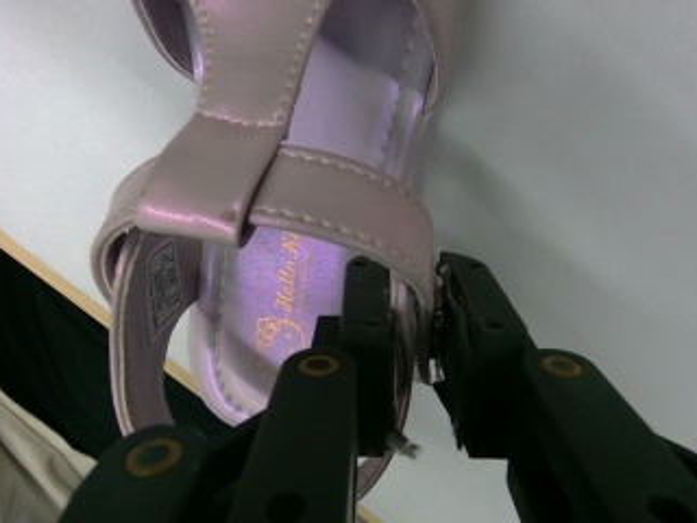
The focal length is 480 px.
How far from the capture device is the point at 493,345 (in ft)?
0.238

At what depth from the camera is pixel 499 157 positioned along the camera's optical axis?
0.124 metres

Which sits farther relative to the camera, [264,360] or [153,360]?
[264,360]

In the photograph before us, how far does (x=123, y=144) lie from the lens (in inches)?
5.41

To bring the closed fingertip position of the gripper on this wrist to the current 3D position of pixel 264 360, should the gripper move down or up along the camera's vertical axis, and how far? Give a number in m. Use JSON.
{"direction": "down", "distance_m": 0.018}

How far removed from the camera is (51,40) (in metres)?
0.133

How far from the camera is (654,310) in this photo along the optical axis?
0.128 m

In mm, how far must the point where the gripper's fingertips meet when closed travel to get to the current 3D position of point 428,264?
35

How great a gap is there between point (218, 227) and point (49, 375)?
21.1cm

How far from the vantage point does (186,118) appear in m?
0.133

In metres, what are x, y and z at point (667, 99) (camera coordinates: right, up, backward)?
(0.081, 0.041, -0.115)

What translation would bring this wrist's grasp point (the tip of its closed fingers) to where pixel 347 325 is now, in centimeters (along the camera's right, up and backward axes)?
(-1.5, -0.4, 3.5)

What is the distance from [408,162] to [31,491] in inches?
10.11

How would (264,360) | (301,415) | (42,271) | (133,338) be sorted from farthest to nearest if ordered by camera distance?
(42,271), (264,360), (133,338), (301,415)

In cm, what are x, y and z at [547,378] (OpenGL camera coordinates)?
(2.8, -1.7, -6.6)

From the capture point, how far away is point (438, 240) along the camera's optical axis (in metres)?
0.132

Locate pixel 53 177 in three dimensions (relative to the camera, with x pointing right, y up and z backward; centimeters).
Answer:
(-8.7, 2.5, -14.3)

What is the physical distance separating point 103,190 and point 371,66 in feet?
0.281

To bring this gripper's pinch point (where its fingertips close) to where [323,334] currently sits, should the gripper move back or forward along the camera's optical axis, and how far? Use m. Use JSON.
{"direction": "back", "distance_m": 0.028}

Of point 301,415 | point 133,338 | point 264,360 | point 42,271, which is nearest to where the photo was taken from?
point 301,415

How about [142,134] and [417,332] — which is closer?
[417,332]

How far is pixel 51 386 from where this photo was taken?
235 mm

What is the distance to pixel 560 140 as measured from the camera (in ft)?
0.398

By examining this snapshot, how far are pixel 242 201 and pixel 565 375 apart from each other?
0.185 ft

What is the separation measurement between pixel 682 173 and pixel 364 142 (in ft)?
0.275

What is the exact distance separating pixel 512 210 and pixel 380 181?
6.7 cm

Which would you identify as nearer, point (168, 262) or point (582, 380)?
point (582, 380)
